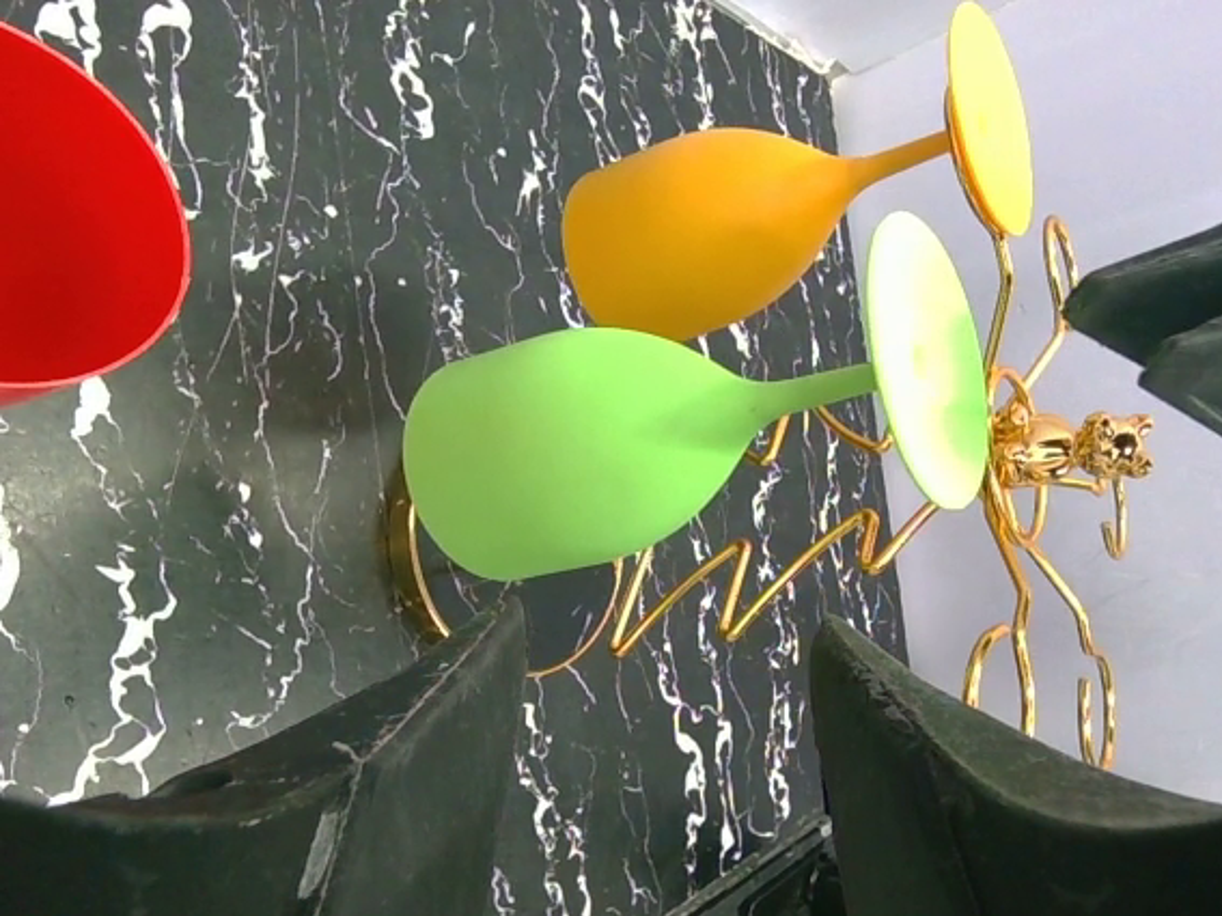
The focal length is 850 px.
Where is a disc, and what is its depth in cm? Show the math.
Pixel: (921, 328)
Endpoints: (896, 212), (958, 507)
Size in pixels = sqrt((958 - 896)^2 + (507 - 212)^2) = 301 px
True size: about 7.5 cm
Depth = focal length * true size / size in pixels = 850 * 7.5 / 301 = 21.2 cm
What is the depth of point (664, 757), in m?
0.580
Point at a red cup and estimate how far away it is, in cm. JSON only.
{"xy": [93, 225], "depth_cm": 22.6}
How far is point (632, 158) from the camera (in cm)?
35.2
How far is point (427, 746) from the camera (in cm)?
9.2
